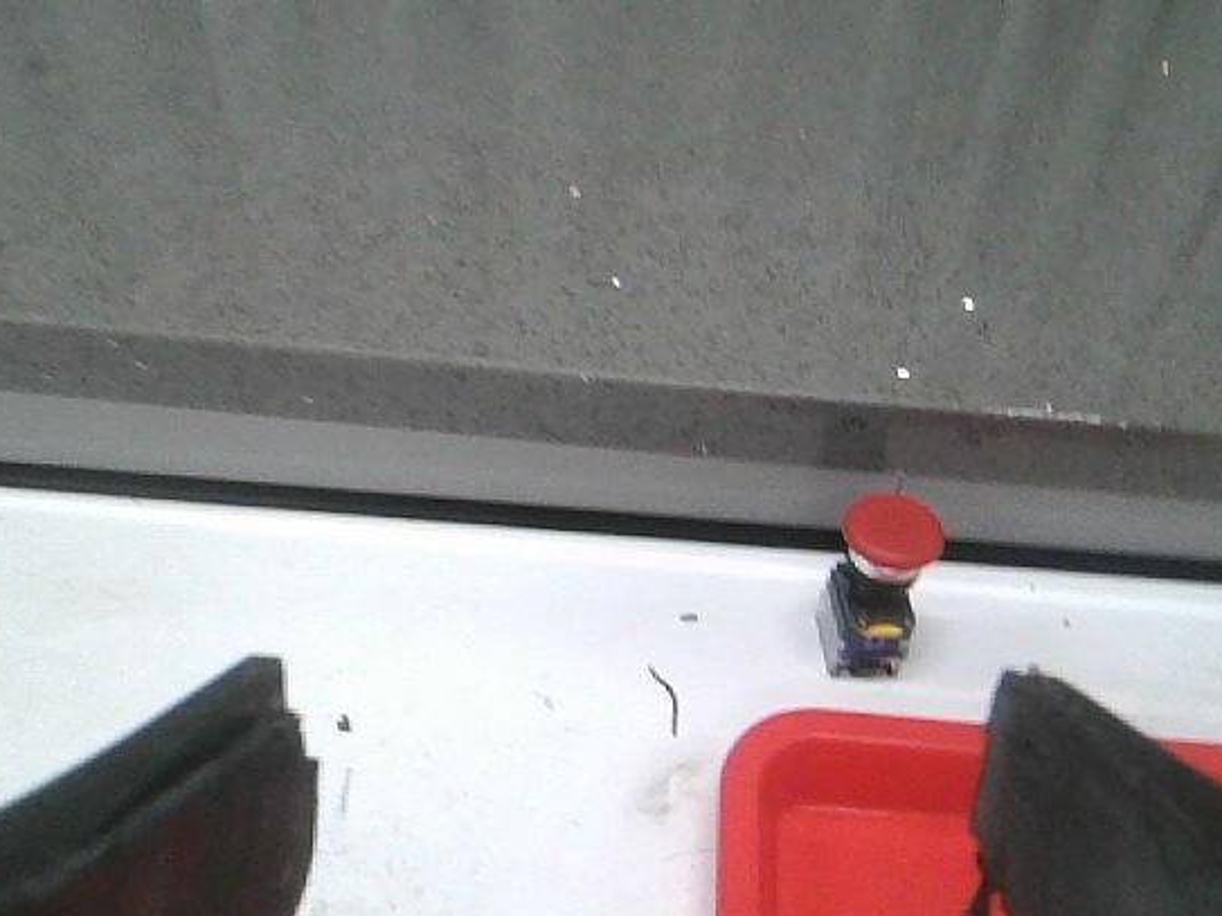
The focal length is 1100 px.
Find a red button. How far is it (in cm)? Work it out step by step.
Location: (892, 530)
Opposite edges: (845, 532), (941, 532)
Apparent size = 941 − 845 = 96 px
True size ≈ 3.7 cm
Distance = focal length × true size / apparent size = 1100 × 3.7 / 96 = 42.4 cm
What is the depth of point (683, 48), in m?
0.72
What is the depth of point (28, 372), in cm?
46.8
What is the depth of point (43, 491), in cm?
51.2
